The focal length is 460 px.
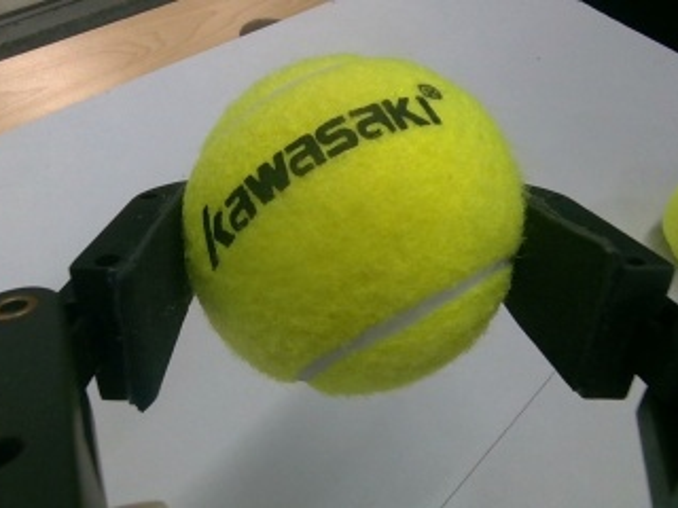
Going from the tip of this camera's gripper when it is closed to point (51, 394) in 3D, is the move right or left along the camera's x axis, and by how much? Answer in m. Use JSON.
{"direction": "left", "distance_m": 0.034}

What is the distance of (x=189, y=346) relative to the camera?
0.666 ft

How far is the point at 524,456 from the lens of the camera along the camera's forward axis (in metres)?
0.200

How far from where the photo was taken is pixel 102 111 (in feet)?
0.908

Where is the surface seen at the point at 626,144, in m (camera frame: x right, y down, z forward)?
(0.198, -0.075, 0.326)

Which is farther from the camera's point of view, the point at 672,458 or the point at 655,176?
the point at 655,176

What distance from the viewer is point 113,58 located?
1.120ft

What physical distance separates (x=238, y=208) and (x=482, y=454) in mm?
178

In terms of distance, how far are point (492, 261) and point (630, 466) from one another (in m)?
0.193

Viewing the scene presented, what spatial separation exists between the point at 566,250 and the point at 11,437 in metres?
0.088

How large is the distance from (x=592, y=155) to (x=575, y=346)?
0.905 feet

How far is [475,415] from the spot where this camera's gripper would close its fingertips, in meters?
0.139

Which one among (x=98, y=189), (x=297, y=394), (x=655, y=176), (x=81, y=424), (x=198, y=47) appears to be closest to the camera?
(x=81, y=424)

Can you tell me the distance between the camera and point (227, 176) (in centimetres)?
6.7

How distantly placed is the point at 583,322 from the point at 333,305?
0.048 m

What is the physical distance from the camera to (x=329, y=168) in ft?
0.199

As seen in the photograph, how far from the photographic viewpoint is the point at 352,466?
187 mm

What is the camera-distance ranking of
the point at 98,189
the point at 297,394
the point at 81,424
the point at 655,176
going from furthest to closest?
the point at 655,176 → the point at 98,189 → the point at 297,394 → the point at 81,424

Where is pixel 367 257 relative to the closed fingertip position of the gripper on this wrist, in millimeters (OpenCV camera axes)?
(5, 5, -47)

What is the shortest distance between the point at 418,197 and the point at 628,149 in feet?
1.080

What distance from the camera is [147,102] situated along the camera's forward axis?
28.4 cm

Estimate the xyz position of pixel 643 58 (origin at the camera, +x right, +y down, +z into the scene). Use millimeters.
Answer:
(253, -164, 394)

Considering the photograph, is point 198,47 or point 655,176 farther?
point 198,47

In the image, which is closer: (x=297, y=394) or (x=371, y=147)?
(x=371, y=147)

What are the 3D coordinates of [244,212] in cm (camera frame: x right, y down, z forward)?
(-1.3, -0.6, 6.4)

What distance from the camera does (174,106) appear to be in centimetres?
28.5

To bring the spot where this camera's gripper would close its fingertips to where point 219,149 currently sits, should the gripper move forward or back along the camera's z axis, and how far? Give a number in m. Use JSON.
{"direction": "back", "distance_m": 0.037}
